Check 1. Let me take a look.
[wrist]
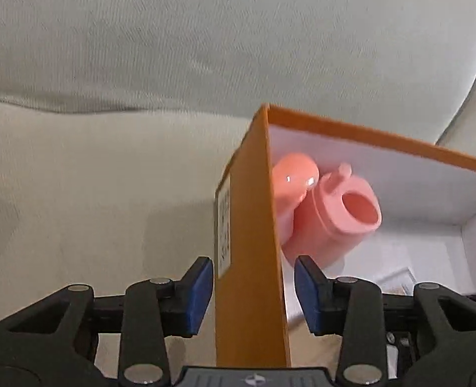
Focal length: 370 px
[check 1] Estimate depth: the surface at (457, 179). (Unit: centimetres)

28.3

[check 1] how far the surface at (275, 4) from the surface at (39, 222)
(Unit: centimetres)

26.6

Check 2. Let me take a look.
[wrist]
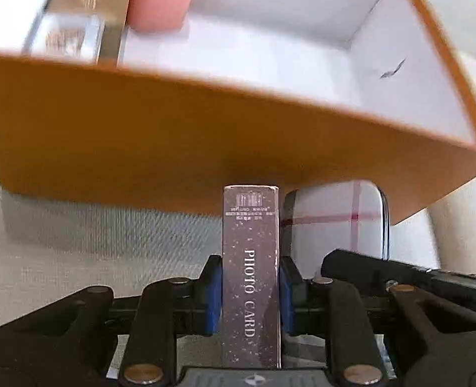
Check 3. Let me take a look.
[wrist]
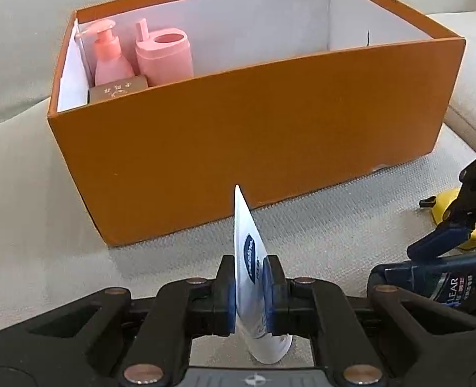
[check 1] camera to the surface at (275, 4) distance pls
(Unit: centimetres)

30.3

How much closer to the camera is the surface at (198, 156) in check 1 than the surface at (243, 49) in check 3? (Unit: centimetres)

7.0

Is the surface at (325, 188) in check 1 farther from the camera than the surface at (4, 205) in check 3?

No

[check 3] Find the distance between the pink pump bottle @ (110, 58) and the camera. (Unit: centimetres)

32.4

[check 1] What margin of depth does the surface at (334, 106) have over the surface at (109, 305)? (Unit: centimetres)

29.3

